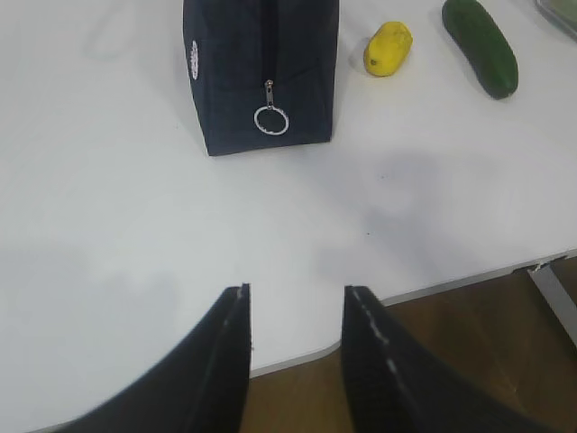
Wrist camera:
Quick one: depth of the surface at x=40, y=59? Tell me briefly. About 52.7 cm.
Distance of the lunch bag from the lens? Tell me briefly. Estimated at 33.9 cm.
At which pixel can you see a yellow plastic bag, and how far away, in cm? The camera can't see the yellow plastic bag from here.
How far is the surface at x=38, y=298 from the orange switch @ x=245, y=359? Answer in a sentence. I can't find the orange switch in this picture.
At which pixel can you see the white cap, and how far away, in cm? I'd need a view that shows the white cap, and this one doesn't.
